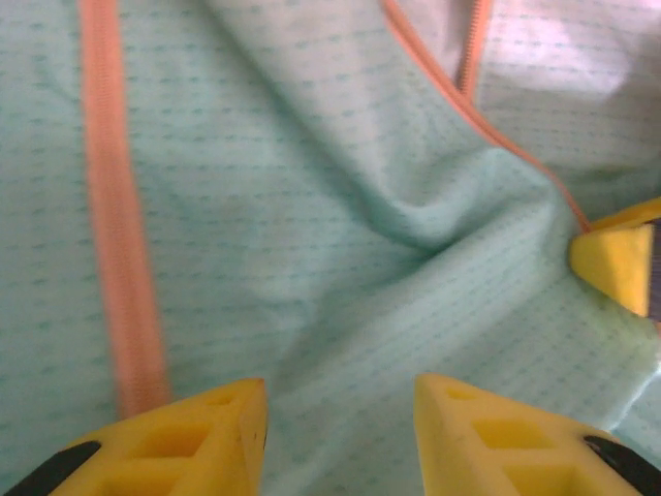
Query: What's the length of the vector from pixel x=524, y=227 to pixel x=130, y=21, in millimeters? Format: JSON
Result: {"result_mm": 150}
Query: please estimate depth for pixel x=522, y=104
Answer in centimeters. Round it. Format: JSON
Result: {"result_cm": 18}
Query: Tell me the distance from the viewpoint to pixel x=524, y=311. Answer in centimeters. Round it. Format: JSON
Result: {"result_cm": 16}
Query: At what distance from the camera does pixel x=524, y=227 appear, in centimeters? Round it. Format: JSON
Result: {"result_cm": 16}
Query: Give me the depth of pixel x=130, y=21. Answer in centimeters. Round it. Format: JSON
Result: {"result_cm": 11}
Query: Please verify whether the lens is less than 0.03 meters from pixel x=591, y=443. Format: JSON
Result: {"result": false}
